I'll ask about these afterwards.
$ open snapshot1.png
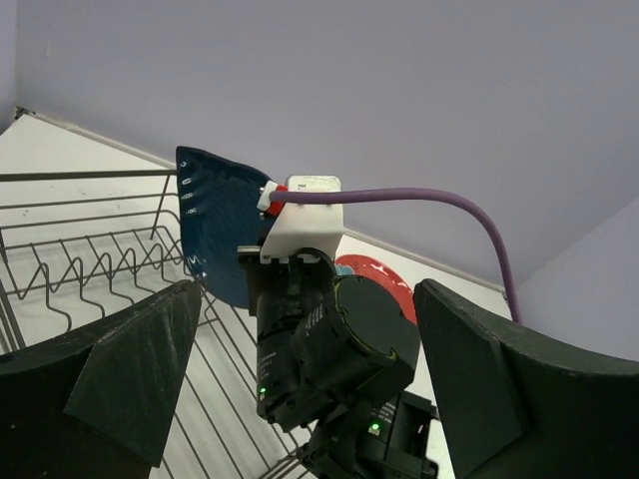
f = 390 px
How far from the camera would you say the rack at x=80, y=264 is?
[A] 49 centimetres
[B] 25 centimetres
[A]
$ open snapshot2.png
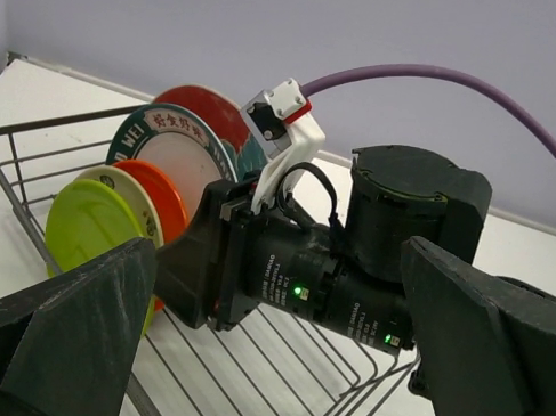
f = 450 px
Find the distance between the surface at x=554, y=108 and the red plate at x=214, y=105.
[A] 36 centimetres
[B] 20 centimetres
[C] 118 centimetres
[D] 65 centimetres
[D]
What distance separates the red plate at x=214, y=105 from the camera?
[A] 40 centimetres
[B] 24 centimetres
[A]
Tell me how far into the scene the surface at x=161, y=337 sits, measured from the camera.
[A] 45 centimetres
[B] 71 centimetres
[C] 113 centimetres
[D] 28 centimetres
[A]
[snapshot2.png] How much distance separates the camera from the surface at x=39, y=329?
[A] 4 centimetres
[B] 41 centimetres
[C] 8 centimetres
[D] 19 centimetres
[C]
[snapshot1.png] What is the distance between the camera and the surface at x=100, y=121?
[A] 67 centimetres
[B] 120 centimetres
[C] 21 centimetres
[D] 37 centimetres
[A]
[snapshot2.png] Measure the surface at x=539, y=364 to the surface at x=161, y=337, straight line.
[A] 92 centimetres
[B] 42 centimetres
[B]
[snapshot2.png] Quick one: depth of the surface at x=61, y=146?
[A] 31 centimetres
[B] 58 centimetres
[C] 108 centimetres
[B]
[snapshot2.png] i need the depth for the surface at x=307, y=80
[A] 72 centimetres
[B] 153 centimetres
[A]
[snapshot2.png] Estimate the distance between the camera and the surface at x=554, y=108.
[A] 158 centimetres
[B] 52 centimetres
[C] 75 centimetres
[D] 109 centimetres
[C]
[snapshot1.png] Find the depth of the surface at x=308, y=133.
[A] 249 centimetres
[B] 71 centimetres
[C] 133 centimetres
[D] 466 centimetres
[B]
